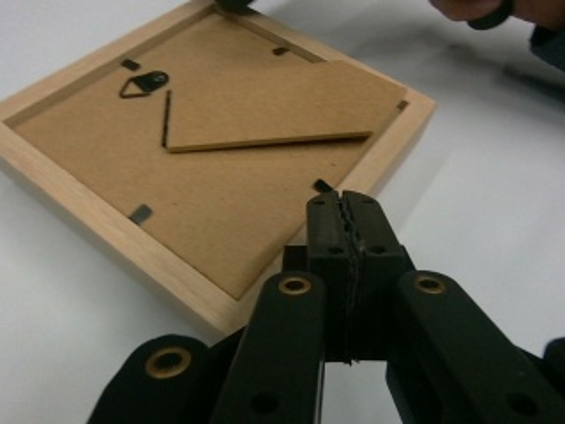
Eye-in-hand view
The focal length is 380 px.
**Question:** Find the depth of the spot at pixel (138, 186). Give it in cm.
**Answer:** 12.7 cm

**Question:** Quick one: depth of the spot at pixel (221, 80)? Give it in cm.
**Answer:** 15.0 cm

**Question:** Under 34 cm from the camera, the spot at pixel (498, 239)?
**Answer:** yes

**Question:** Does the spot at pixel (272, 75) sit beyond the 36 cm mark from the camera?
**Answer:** no

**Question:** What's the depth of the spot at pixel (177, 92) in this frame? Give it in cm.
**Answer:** 14.9 cm

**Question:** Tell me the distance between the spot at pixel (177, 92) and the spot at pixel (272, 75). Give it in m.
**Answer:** 0.037 m

